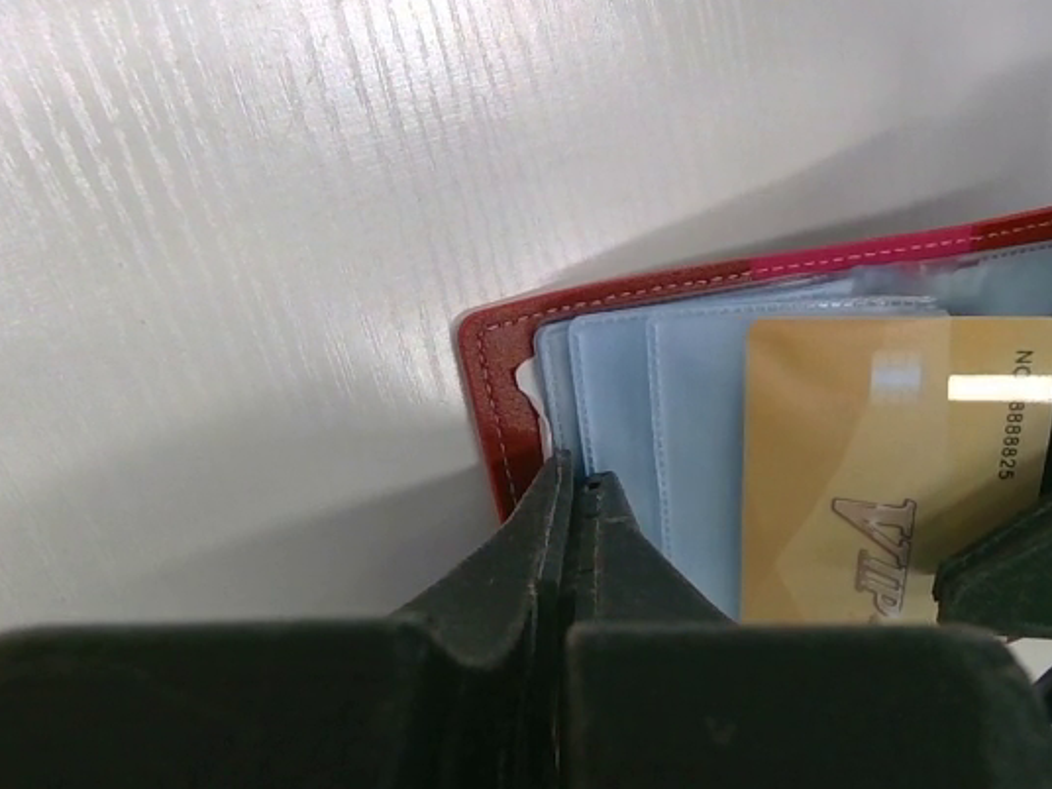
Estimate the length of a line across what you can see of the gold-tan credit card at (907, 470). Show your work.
Real size ≈ 5.3 cm
Endpoints: (742, 468), (1040, 473)
Apparent size = √((1040 - 742)² + (473 - 468)²) = 298 px
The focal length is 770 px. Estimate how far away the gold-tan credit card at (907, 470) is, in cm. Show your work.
Depth = focal length · real size / apparent size = 770 · 5.3 / 298 = 13.7 cm
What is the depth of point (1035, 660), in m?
0.285
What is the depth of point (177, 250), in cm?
11.3
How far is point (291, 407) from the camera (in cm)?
12.6
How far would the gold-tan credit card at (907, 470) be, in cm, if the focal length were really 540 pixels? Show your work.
Depth = focal length · real size / apparent size = 540 · 5.3 / 298 = 9.6 cm
